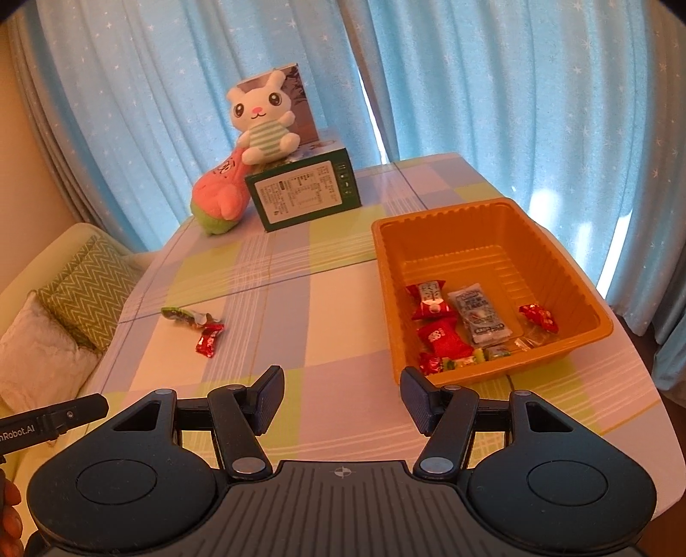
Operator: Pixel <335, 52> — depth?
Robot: 61.9cm.
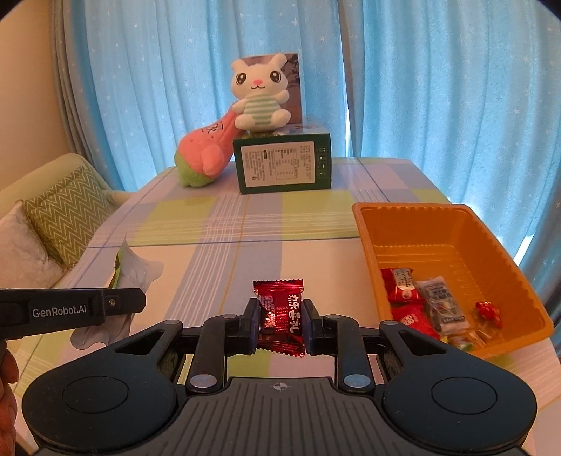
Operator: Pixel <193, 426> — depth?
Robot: 4.1cm.
